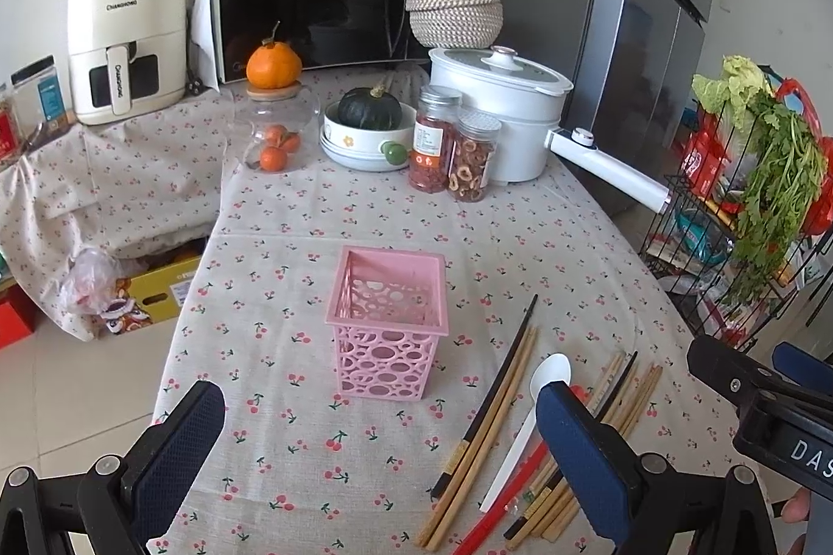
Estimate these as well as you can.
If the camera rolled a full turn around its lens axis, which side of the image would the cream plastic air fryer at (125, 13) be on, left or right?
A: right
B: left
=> B
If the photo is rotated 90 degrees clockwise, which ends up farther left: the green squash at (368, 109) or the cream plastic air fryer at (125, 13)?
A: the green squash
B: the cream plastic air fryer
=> A
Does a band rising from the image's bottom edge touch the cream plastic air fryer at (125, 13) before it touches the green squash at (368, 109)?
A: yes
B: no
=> B
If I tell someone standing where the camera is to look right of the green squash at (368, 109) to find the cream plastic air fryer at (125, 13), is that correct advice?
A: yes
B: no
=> B
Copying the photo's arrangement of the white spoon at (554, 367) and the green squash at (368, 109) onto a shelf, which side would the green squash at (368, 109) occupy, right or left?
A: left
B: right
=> A
